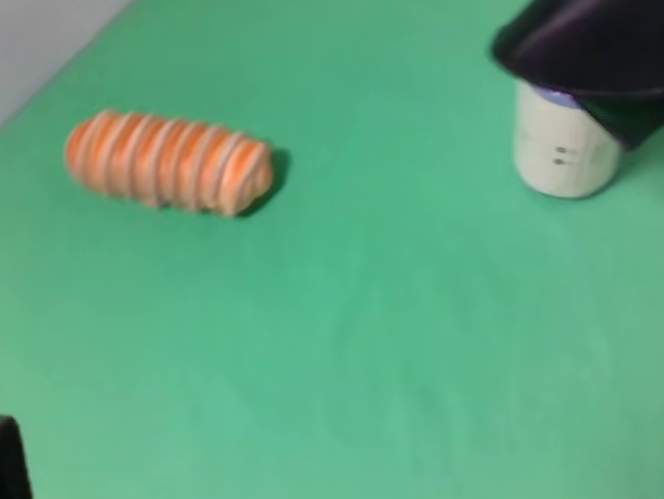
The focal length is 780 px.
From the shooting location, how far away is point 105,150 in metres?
0.518

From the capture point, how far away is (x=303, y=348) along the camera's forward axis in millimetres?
458

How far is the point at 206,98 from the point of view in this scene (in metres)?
0.572

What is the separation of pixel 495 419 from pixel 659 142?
0.641 ft

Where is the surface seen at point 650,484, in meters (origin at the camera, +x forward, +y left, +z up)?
(0.387, -0.154, -0.114)

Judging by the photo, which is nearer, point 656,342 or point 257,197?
point 656,342

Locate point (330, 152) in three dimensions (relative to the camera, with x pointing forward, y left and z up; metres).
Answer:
(0.525, 0.001, 0.065)

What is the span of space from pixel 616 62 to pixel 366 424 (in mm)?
238

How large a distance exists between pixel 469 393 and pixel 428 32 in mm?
266

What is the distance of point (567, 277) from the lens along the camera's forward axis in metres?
0.448

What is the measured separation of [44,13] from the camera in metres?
0.610

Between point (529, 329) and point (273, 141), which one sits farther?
point (273, 141)

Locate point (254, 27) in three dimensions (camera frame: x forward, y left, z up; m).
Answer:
(0.596, 0.058, 0.167)

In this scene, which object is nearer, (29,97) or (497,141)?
(497,141)

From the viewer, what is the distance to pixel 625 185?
0.466m

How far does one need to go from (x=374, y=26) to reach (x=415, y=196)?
151mm

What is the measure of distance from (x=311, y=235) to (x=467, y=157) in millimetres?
110

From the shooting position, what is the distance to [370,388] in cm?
43.8

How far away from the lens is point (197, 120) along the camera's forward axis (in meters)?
0.563

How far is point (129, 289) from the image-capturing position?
19.89 inches

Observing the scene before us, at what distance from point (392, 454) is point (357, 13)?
0.326 metres

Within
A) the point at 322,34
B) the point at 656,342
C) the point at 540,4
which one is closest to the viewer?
the point at 540,4

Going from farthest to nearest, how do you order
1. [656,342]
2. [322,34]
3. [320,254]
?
[322,34], [320,254], [656,342]
